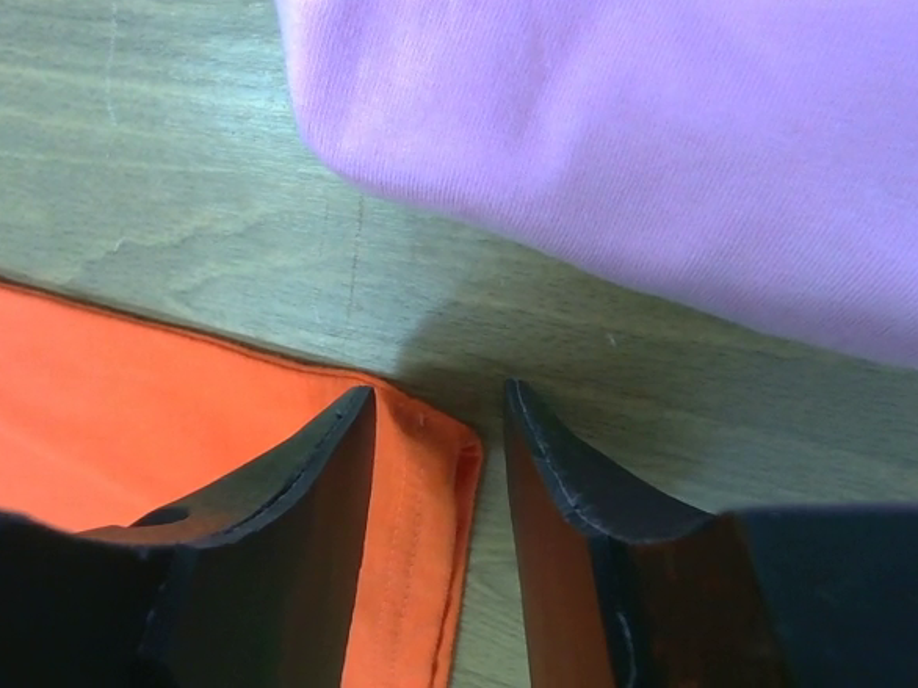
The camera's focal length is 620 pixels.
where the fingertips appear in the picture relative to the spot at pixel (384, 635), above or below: above
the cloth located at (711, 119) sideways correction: 0.042 metres to the right
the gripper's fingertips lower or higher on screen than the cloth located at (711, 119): lower
